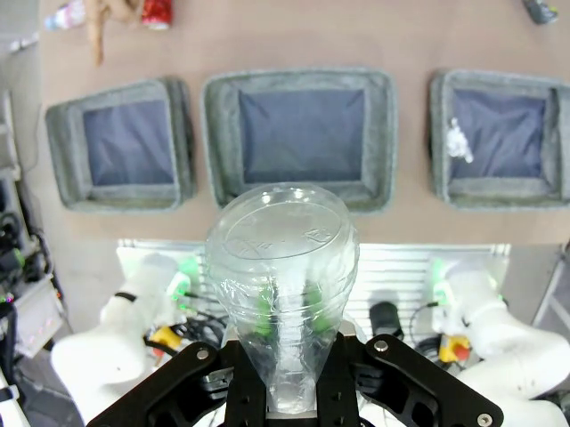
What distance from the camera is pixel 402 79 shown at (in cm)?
47.7

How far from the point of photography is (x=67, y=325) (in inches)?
85.35

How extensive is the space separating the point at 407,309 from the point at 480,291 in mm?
225

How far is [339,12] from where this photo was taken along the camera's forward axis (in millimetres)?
448

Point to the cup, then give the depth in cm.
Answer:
(282, 258), 8.6 cm

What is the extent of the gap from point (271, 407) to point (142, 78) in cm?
60.1

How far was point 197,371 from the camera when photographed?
0.094m

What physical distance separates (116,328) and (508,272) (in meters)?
1.915

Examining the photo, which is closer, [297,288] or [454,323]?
[297,288]

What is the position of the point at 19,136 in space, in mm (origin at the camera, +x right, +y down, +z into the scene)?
(-1754, -561, 1610)

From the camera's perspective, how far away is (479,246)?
721 millimetres

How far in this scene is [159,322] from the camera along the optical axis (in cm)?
75.9

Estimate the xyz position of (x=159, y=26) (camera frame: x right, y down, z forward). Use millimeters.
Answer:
(-212, -338, 468)

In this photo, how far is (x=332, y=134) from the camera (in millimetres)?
524

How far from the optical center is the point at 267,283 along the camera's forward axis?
0.081m

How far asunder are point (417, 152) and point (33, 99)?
2133mm

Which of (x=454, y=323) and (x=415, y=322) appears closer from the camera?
(x=454, y=323)
